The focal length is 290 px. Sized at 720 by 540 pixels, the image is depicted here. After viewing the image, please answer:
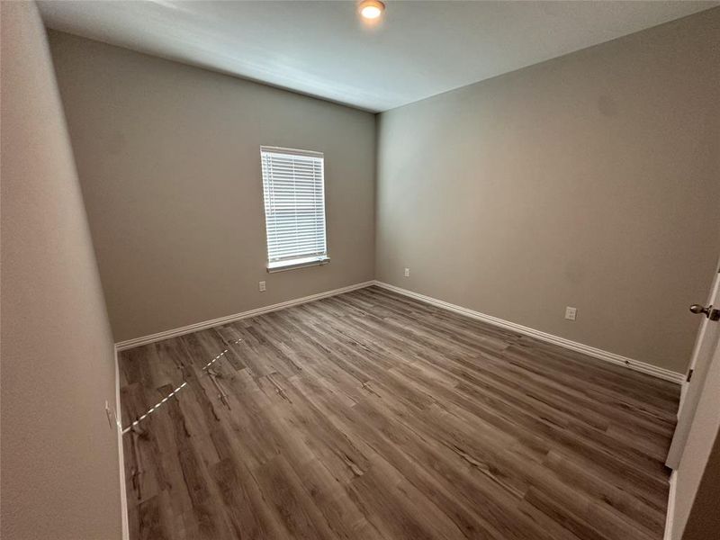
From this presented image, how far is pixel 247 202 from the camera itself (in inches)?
127

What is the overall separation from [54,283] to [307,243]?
3.00 m

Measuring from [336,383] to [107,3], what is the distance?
296 centimetres

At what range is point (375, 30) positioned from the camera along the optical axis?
2090 mm

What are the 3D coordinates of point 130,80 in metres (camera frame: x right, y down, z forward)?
(-1.94, -1.60, 2.44)

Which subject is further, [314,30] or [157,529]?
[314,30]

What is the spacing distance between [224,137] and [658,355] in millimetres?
4340

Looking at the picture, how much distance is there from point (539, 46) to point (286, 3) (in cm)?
197

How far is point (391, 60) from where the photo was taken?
2.54 m

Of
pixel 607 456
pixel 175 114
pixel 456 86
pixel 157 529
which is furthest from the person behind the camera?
pixel 456 86

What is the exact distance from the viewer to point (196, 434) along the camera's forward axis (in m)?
1.76

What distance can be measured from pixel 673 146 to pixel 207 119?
3.90 metres

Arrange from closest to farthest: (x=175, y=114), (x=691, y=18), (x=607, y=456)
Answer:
(x=607, y=456)
(x=691, y=18)
(x=175, y=114)

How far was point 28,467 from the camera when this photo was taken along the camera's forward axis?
0.45 m

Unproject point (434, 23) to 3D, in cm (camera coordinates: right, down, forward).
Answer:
(52, -172, 201)

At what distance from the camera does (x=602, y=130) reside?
237cm

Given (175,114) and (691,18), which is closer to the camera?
(691,18)

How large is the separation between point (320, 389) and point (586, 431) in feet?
5.71

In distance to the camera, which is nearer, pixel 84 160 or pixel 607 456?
pixel 607 456

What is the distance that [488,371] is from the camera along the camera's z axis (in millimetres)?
2391

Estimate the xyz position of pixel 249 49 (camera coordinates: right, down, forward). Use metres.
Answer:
(-0.91, -1.82, 2.38)

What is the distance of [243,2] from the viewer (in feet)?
5.98

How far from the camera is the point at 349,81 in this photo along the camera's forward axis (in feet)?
9.83
